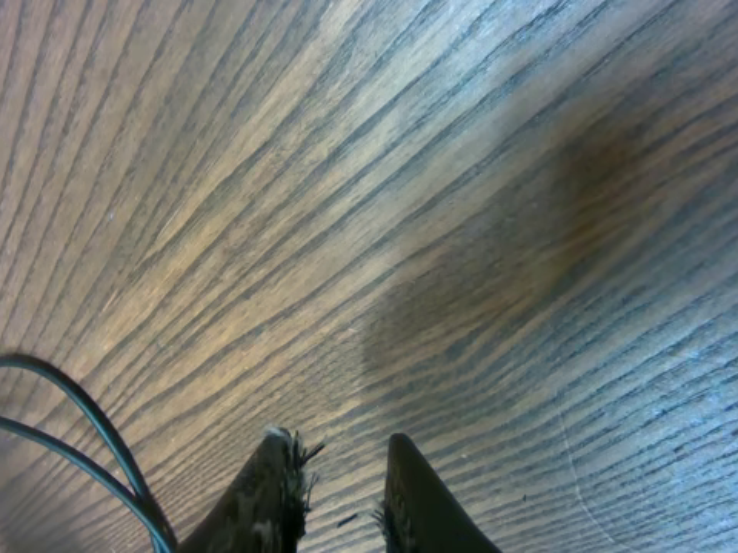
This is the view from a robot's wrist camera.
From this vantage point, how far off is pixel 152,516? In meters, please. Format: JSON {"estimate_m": 0.189}
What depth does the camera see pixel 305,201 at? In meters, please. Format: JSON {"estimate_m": 0.121}
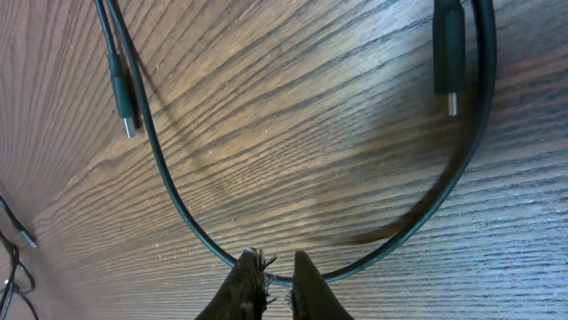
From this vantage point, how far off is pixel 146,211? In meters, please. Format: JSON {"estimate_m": 0.216}
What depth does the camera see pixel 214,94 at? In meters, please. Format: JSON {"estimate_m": 0.146}
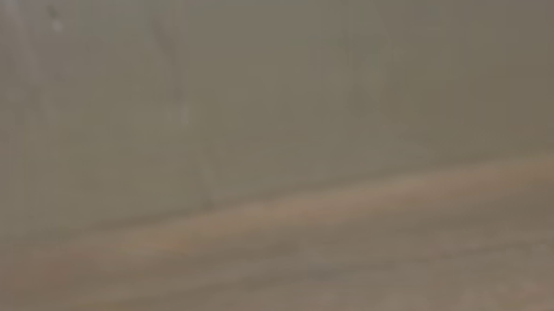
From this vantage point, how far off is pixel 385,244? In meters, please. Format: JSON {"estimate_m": 0.498}
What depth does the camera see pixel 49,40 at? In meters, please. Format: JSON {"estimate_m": 0.616}
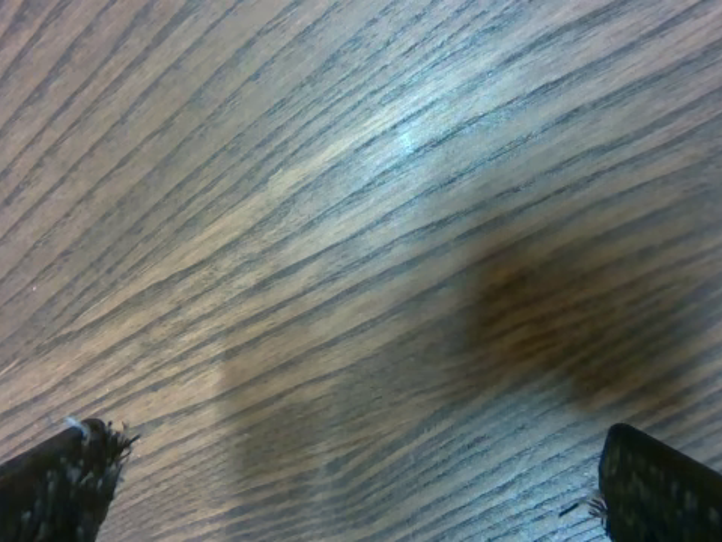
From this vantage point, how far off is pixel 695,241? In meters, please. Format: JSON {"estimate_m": 0.105}
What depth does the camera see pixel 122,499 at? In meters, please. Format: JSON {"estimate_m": 0.153}
